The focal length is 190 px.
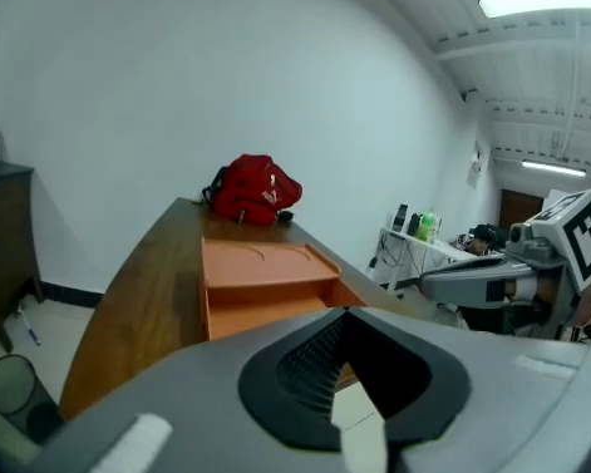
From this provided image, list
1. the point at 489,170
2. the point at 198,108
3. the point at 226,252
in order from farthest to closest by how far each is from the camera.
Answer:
the point at 489,170 > the point at 198,108 > the point at 226,252

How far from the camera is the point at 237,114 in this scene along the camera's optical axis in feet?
2.812

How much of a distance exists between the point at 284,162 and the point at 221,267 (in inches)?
33.96

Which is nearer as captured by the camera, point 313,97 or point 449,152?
point 313,97

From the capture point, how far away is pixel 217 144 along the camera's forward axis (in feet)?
2.897

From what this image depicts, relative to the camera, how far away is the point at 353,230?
140.7 cm

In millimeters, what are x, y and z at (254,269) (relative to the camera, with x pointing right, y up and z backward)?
(-72, -56, -332)

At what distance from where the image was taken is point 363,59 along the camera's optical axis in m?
0.923

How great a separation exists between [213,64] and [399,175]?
5.011 feet

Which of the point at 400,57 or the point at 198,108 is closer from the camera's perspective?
the point at 198,108

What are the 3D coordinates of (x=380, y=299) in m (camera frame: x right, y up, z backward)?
(0.207, -0.162, -0.434)

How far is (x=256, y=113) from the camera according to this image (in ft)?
2.904

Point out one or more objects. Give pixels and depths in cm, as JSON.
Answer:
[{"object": "box", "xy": [262, 267], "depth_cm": 34.1}]

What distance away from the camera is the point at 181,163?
85.2cm

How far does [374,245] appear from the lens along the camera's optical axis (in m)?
1.569

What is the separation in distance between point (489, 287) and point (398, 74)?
1754 millimetres

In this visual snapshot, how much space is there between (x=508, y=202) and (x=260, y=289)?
620.0cm

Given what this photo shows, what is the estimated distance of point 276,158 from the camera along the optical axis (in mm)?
1014
